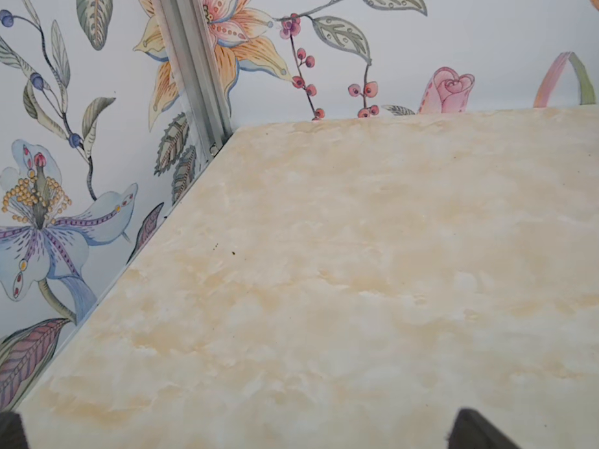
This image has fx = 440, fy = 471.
the spot at pixel (446,177) depth from viewpoint = 38.0cm
depth at the spot at pixel (469,93) = 48.2cm
real distance the spot at pixel (515,357) to the spot at pixel (213,221) = 24.4cm
the spot at pixel (213,221) distance to camera = 38.9cm
the spot at pixel (584,134) vs the spot at pixel (23,185) farther = the spot at pixel (584,134)
